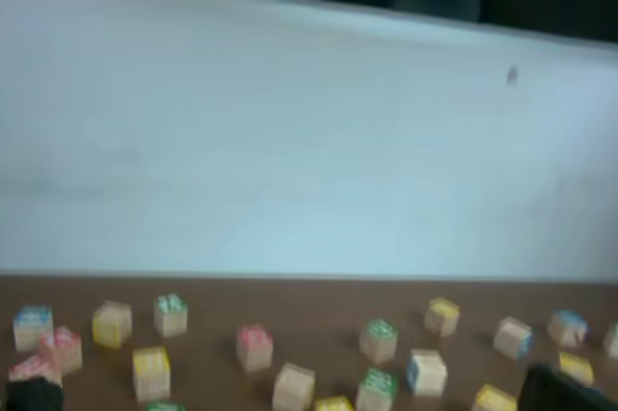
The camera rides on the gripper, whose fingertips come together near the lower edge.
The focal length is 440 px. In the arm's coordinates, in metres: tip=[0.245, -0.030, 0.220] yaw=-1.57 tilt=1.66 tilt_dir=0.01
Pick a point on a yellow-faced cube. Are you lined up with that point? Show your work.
Yellow-faced cube: pixel (151, 369)
Spot straight below the gripper: below the image
Offset right in the image: about -0.095 m
Offset up in the image: about 0.266 m
Image right, in the arm's axes = (cos(yaw), sin(yaw)) = (cos(-1.57), sin(-1.57)) = (0.001, -1.000)
Image up, in the arm's axes = (-sin(yaw), cos(yaw)) = (1.000, 0.001)
Move = offset right * image right + offset up * image up = -0.095 * (0.001, -1.000) + 0.266 * (1.000, 0.001) = (0.266, 0.095) m
Goal = tip + move = (0.245, -0.030) + (0.266, 0.095) = (0.511, 0.065) m
Length of the move = sqrt(0.266^2 + 0.095^2) = 0.282 m
Lined up (within 0.02 m)? 0.282 >= 0.02, so no
